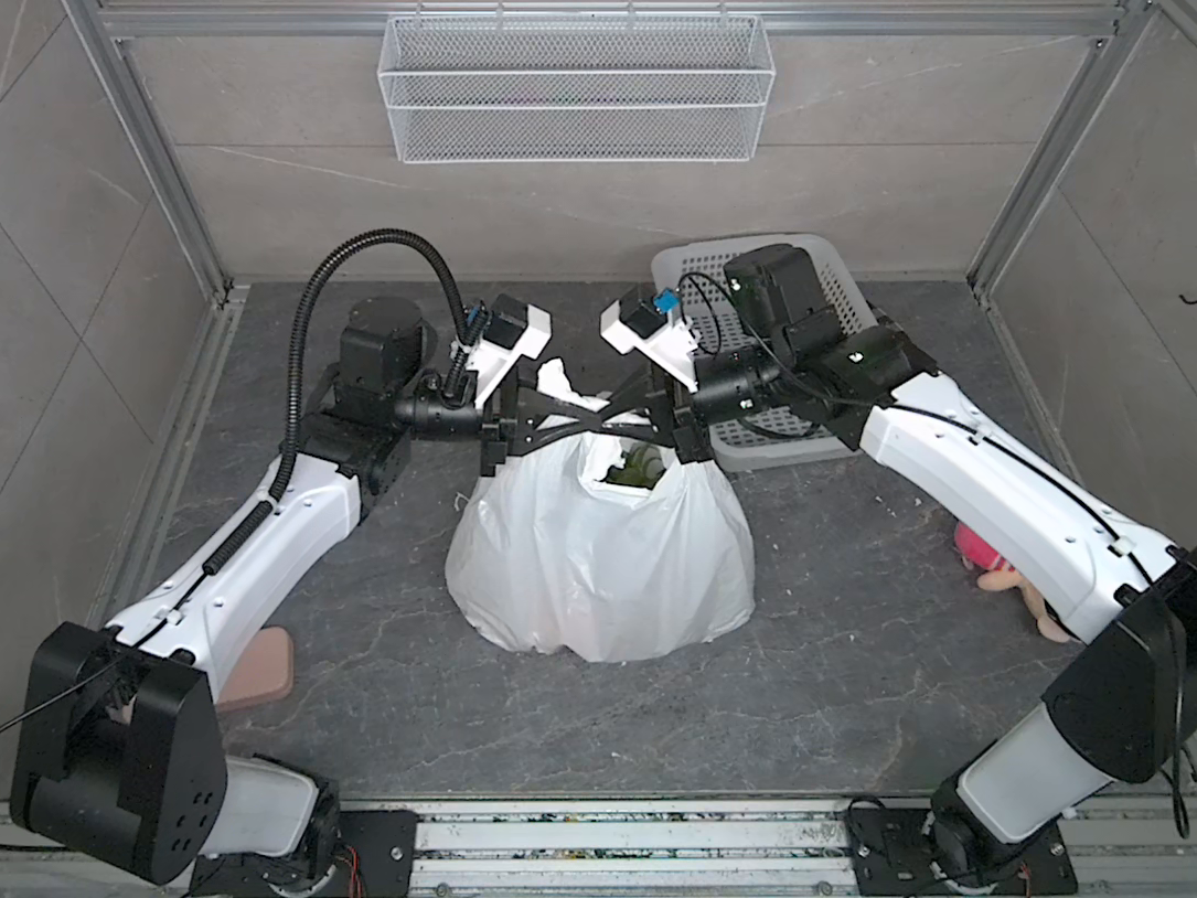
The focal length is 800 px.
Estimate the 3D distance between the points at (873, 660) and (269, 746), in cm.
64.2
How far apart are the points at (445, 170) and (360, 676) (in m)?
0.649
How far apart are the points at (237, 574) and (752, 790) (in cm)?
57.5
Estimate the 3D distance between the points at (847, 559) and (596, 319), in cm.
51.2
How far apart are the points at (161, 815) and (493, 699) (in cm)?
47.3
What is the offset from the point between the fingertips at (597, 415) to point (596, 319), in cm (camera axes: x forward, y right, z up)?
-5.5, -0.3, 8.2
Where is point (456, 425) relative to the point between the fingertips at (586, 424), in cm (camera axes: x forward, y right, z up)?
-4.4, -10.9, 0.3
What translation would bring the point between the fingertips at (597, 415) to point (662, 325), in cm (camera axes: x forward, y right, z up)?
-7.6, 4.7, 7.6
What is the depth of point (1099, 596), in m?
0.447
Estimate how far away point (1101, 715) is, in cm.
46.1
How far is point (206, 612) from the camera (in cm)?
46.2
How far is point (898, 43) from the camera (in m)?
0.981
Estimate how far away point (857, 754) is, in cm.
81.4
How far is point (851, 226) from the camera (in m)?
1.178
